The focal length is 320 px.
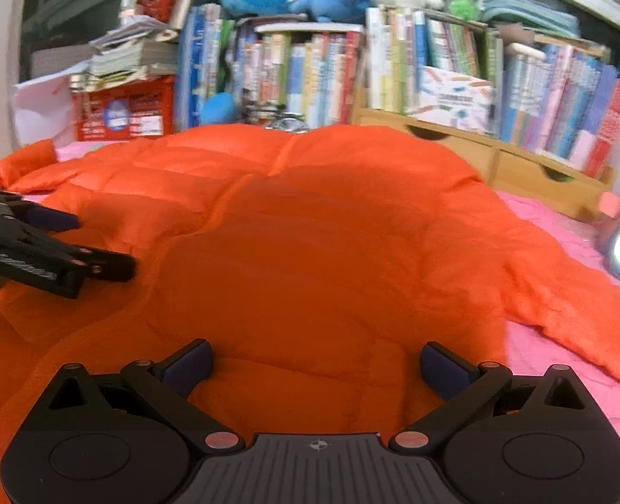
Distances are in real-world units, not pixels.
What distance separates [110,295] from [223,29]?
55.1 centimetres

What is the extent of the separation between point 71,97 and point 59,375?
874 millimetres

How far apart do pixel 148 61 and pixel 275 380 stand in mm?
631

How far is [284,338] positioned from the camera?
0.14 metres

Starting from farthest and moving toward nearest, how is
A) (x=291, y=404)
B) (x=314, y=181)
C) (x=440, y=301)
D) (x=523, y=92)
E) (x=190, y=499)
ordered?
(x=523, y=92) → (x=314, y=181) → (x=440, y=301) → (x=291, y=404) → (x=190, y=499)

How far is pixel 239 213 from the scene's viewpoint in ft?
0.78

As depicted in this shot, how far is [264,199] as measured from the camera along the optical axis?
24.6cm

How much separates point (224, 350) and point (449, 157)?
262 millimetres

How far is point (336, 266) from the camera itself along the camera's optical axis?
0.17 meters

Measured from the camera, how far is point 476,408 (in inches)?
2.46

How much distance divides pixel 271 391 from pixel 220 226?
0.14 meters

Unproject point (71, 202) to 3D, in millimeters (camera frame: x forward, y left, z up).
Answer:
(253, 234, 52)

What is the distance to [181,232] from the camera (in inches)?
8.61

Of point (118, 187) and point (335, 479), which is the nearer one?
point (335, 479)

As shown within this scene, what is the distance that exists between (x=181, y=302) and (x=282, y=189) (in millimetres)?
133

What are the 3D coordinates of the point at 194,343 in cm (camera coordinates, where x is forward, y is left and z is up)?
(11.9, 4.6, -3.6)

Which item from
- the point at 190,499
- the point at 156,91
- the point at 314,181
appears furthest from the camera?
the point at 156,91

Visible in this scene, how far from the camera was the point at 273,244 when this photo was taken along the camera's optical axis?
19.2 centimetres

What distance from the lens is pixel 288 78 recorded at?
21.47 inches

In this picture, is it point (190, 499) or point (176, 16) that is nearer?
point (190, 499)

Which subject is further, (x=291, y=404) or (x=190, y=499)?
(x=291, y=404)

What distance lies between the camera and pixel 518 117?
41.7 centimetres

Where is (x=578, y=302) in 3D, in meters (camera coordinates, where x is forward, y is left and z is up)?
(0.174, -0.195, -0.034)
